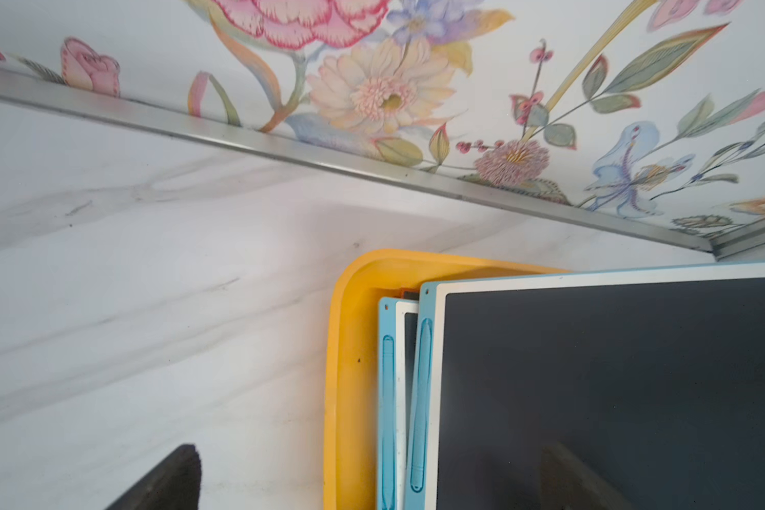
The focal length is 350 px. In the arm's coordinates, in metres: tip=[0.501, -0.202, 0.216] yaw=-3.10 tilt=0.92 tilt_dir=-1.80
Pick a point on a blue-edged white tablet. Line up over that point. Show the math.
Blue-edged white tablet: at (692, 376)
Spot straight below the gripper: (286, 442)
Offset right in the image ≈ 0.212 m
Offset up in the image ≈ 0.034 m
Image right, in the arm's axes = (cos(yaw), sin(yaw)) = (cos(-3.10), sin(-3.10)) = (-0.999, -0.042)
Image up, in the arm's axes = (-sin(yaw), cos(yaw)) = (0.042, -0.999)
Move = offset right · image right + offset up · image up = 0.212 · (-0.999, -0.042) + 0.034 · (0.042, -0.999) = (-0.210, -0.043) m
Target = tip + move = (0.501, -0.202) + (-0.210, -0.043) = (0.291, -0.245) m
Length of the move = √((-0.210)² + (-0.043)²) = 0.214 m
Lined up before moving (within 0.02 m)? 0.214 ≥ 0.02, so no
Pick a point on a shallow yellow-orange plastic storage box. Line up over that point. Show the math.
Shallow yellow-orange plastic storage box: at (388, 271)
Spot straight below the gripper: (286, 442)
Offset right in the image ≈ 0.066 m
Offset up in the image ≈ 0.122 m
Image right, in the arm's axes = (cos(yaw), sin(yaw)) = (cos(-3.10), sin(-3.10)) = (-0.999, -0.042)
Image up, in the arm's axes = (-sin(yaw), cos(yaw)) = (0.042, -0.999)
Move = offset right · image right + offset up · image up = 0.066 · (-0.999, -0.042) + 0.122 · (0.042, -0.999) = (-0.061, -0.125) m
Target = tip + move = (0.501, -0.202) + (-0.061, -0.125) = (0.440, -0.327) m
Length of the move = √((-0.061)² + (-0.125)²) = 0.139 m
Lined up before moving (within 0.02 m)? 0.139 ≥ 0.02, so no
